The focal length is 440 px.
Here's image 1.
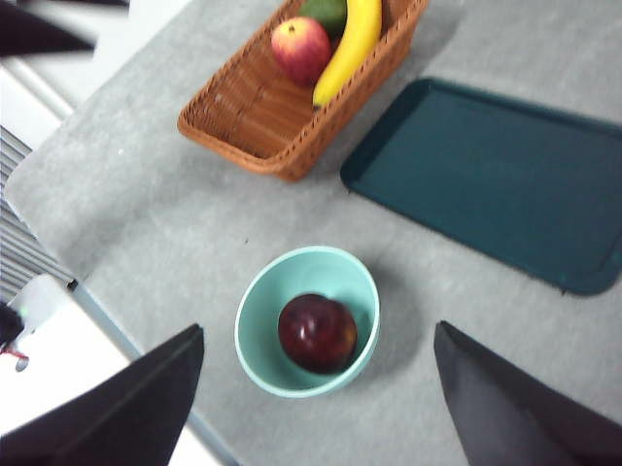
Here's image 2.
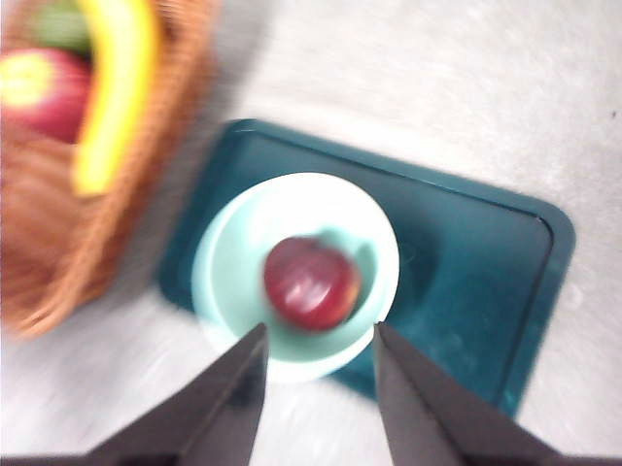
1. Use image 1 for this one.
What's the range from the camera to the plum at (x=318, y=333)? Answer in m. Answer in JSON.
{"value_m": 0.319}
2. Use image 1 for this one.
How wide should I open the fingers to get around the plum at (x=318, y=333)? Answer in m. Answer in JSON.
{"value_m": 0.061}
